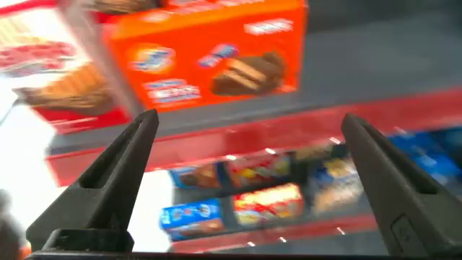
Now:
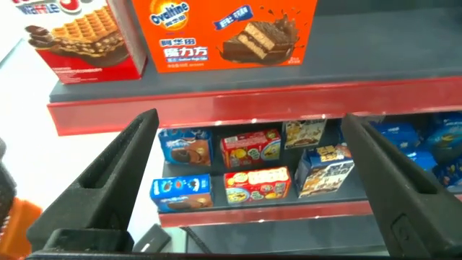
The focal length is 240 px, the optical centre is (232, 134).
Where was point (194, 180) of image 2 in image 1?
[203, 206]
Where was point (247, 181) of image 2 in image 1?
[257, 202]
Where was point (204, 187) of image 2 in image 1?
[214, 212]
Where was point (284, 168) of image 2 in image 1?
[294, 186]
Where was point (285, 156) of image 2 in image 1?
[295, 171]
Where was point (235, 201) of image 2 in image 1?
[248, 222]
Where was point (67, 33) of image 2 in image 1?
[59, 90]
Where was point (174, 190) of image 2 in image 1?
[184, 218]
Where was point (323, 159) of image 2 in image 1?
[333, 175]
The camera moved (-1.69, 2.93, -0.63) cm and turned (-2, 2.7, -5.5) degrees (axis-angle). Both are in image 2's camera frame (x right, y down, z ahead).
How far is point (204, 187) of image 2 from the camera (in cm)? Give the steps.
In image 1: (214, 212)
Lens distortion: small
Corrected for the turn = (214, 212) rotated by (2, -2.7, 5.5) degrees = (196, 201)
Parallax in y = 201 - 187 = 14 px
Pixels from centre = 201 - 134 = 67 px
Depth = (focal length * move down - pixels from centre * move ahead) / parallax = (240 * 2.93 - 67 * (-0.63)) / 14 = (703.2 - (-42.21)) / 14 = 745.41 / 14 = 53.2 cm
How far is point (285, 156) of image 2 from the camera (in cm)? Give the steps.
In image 1: (295, 171)
Lens distortion: small
Corrected for the turn = (295, 171) rotated by (2, -2.7, 5.5) degrees = (279, 167)
Parallax in y = 167 - 156 = 11 px
Pixels from centre = 167 - 134 = 33 px
Depth = (focal length * move down - pixels from centre * move ahead) / parallax = (240 * 2.93 - 33 * (-0.63)) / 11 = (703.2 - (-20.79)) / 11 = 723.99 / 11 = 65.8 cm
